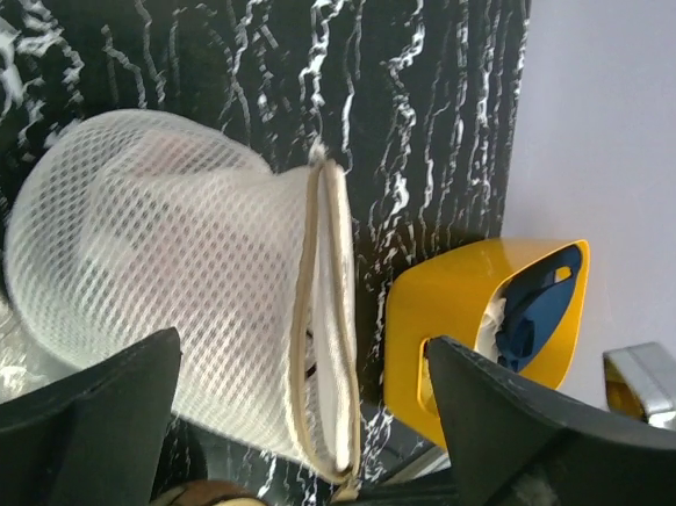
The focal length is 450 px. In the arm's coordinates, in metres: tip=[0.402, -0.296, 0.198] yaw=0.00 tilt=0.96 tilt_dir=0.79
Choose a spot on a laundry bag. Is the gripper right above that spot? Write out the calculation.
Laundry bag: at (151, 223)
Spot straight below the gripper: (218, 308)
Offset right in the picture ≈ -0.009 m
Offset up in the picture ≈ 0.032 m
Picture right, in the arm's axes = (cos(yaw), sin(yaw)) = (cos(0.00), sin(0.00)) = (1.000, 0.000)
Picture up, in the arm's axes = (-sin(yaw), cos(yaw)) = (0.000, 1.000)
Move = offset right × picture right + offset up × picture up = -0.009 × (1.000, 0.000) + 0.032 × (0.000, 1.000) = (-0.009, 0.032) m
New position = tip + move = (0.402, -0.296) + (-0.009, 0.032) = (0.393, -0.264) m
Distance to move = √((-0.009)² + 0.032²) = 0.033 m
Lined up (within 0.02 m)? 0.033 ≥ 0.02, so no
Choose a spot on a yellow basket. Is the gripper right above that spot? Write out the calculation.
Yellow basket: at (440, 296)
Spot straight below the gripper: (218, 308)
Offset right in the picture ≈ 0.287 m
Offset up in the picture ≈ -0.061 m (measured parallel to the ground, though from here the point appears above the landing spot)
Picture right, in the arm's axes = (cos(yaw), sin(yaw)) = (cos(0.00), sin(0.00)) = (1.000, 0.000)
Picture up, in the arm's axes = (-sin(yaw), cos(yaw)) = (0.000, 1.000)
Move = offset right × picture right + offset up × picture up = 0.287 × (1.000, 0.000) + (-0.061) × (0.000, 1.000) = (0.287, -0.061) m
New position = tip + move = (0.402, -0.296) + (0.287, -0.061) = (0.689, -0.357) m
Distance to move = √(0.287² + (-0.061)²) = 0.293 m
Lined up (within 0.02 m)? 0.293 ≥ 0.02, so no
